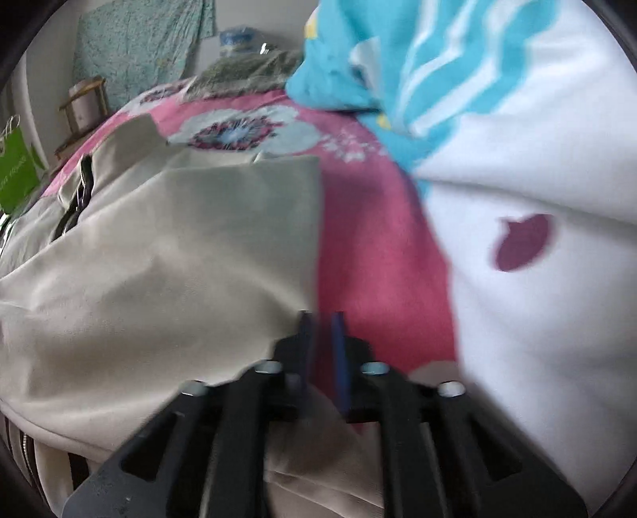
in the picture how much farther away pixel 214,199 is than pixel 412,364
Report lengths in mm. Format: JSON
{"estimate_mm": 24}
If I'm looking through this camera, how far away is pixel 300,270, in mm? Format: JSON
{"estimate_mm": 130}
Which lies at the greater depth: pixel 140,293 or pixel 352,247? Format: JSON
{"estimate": "pixel 352,247"}
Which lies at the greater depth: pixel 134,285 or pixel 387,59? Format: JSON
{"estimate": "pixel 387,59"}
